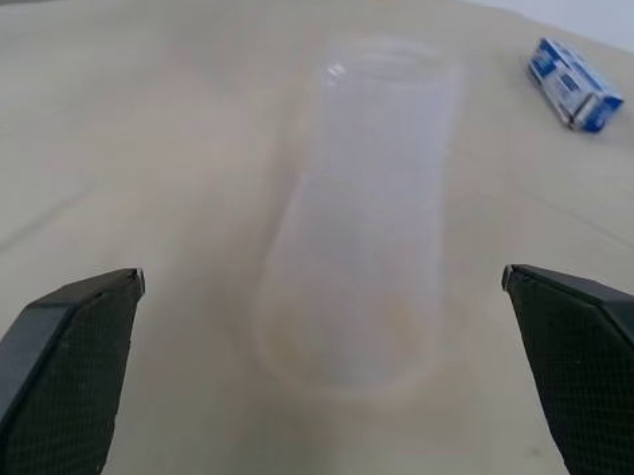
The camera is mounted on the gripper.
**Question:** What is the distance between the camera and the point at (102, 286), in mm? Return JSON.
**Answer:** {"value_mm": 87}

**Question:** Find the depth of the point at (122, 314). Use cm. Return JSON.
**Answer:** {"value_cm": 9.1}

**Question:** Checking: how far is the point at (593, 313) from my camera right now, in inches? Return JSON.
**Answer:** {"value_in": 3.0}

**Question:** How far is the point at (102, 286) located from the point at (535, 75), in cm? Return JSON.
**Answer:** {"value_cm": 57.8}

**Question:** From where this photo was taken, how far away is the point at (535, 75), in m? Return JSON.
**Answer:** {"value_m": 0.567}

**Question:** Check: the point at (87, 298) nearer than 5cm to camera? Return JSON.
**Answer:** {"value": false}

